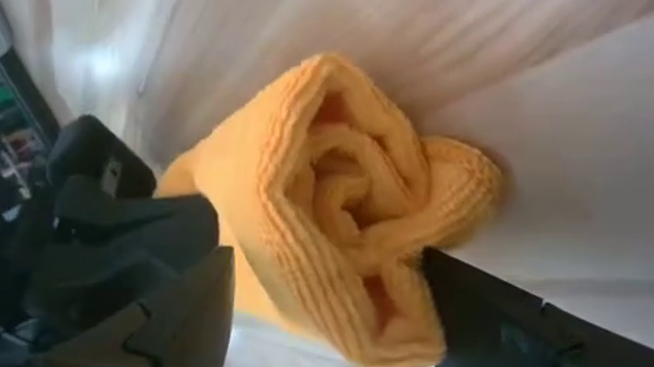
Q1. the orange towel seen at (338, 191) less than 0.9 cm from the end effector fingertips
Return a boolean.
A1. false

